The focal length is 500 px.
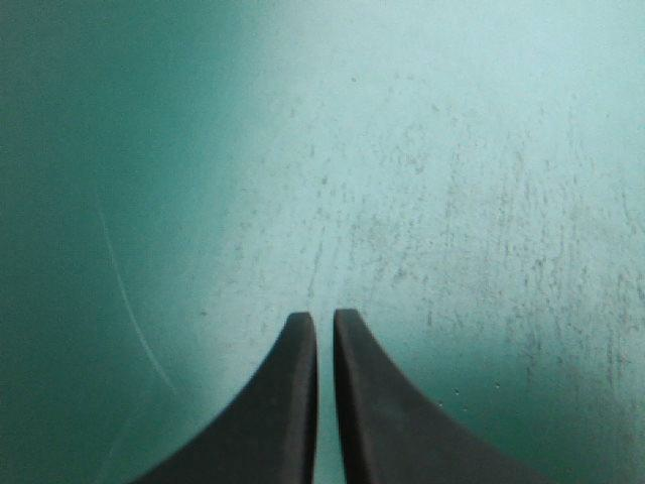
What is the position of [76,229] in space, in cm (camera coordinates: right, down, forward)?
(-13.4, 0.7, 27.7)

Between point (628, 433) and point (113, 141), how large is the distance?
385 mm

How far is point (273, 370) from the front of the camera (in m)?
0.09

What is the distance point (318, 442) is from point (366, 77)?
0.25 meters

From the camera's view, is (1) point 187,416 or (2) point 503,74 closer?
(1) point 187,416

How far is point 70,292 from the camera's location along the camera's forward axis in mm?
267

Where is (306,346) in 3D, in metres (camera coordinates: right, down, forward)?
(-0.002, 0.025, 0.098)

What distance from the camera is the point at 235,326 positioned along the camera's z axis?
28.6 centimetres

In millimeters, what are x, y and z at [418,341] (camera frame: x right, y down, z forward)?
(64, 79, 317)

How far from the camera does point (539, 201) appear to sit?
1.254 ft

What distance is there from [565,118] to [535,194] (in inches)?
3.28

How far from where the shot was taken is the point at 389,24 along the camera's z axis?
392 mm

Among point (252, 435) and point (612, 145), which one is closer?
point (252, 435)

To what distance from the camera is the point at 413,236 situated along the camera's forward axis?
340mm

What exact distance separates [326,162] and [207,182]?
0.265 feet

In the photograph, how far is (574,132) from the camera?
16.39 inches

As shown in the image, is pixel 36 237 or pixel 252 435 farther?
pixel 36 237

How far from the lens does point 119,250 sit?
28.0cm

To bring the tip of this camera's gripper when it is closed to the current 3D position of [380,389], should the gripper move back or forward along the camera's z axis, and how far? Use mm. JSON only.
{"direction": "back", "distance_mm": 38}

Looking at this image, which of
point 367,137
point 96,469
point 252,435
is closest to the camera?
point 252,435

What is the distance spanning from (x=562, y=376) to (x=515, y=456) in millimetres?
65

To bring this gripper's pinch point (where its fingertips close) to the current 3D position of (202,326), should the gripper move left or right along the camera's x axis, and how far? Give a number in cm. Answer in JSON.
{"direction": "left", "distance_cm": 6.7}

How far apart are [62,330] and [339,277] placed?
0.16 metres

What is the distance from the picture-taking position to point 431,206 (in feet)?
1.16

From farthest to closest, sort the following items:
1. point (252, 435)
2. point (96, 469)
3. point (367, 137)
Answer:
1. point (367, 137)
2. point (96, 469)
3. point (252, 435)

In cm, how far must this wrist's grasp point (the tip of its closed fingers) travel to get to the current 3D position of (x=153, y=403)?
18.0

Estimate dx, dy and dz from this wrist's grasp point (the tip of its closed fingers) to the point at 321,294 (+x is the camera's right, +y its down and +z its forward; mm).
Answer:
(1, 17, 187)
